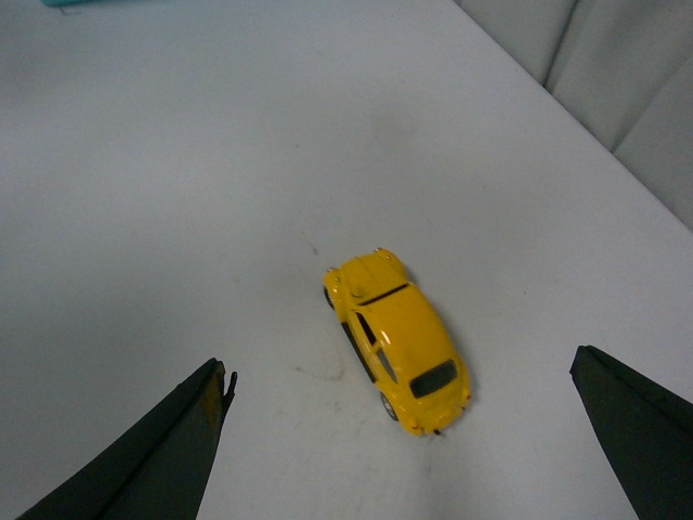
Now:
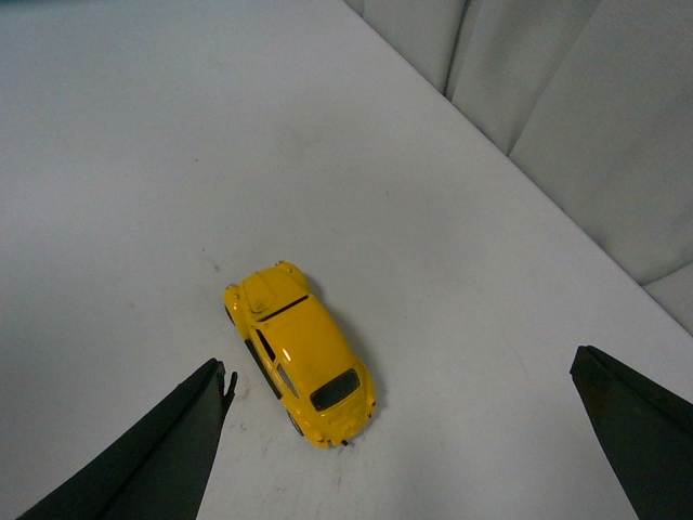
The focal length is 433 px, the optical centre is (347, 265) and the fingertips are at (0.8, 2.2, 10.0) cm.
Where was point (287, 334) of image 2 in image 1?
[389, 320]
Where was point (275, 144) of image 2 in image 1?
[372, 133]
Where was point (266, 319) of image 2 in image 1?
[368, 303]
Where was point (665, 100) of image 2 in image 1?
out of view
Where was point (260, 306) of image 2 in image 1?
[361, 290]
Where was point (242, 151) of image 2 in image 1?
[340, 138]
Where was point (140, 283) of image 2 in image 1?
[244, 261]
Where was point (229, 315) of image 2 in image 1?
[327, 298]
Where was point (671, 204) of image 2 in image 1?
out of view
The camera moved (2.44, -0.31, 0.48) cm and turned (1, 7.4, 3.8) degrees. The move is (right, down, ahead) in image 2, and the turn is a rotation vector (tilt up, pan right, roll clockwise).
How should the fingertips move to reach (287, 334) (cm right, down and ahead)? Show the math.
In image 1: (389, 320)
Lens distortion: small
Without the rotation = (389, 320) rotated by (-1, -7.4, -3.8) degrees = (337, 326)
Shift in x = 337 - 287 = 50 px
Pixels from centre = 337 - 347 = -10 px
Depth = (focal length * move right - pixels from centre * move ahead) / shift = (433 * 2.44 - (-10) * 0.48) / 50 = (1056.52 - (-4.8)) / 50 = 1061.32 / 50 = 21.2 cm
Right of the camera = (x - centre x) * depth / focal length = (287 - 347) * 21.2 / 433 = -2.9 cm
Down from the camera = (y - centre y) * depth / focal length = (334 - 265) * 21.2 / 433 = 3.4 cm
From the fingertips = (right, down, depth) - fingertips = (-2.9, 3.4, 21.2) - (0.8, 2.2, 10.0) = (-3.7, 1.2, 11.2) cm
Between the fingers? no
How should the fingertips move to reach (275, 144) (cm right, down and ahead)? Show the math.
In image 1: (372, 133)
Lens distortion: small
Without the rotation = (372, 133) rotated by (-1, -7.4, -3.8) degrees = (308, 141)
Shift in x = 308 - 275 = 33 px
Pixels from centre = 308 - 347 = -39 px
Depth = (focal length * move right - pixels from centre * move ahead) / shift = (433 * 2.44 - (-39) * 0.48) / 33 = (1056.52 - (-18.72)) / 33 = 1075.24 / 33 = 32.6 cm
Right of the camera = (x - centre x) * depth / focal length = (275 - 347) * 32.6 / 433 = -5.4 cm
Down from the camera = (y - centre y) * depth / focal length = (144 - 265) * 32.6 / 433 = -9.1 cm
From the fingertips = (right, down, depth) - fingertips = (-5.4, -9.1, 32.6) - (0.8, 2.2, 10.0) = (-6.2, -11.3, 22.6) cm
Between the fingers? no
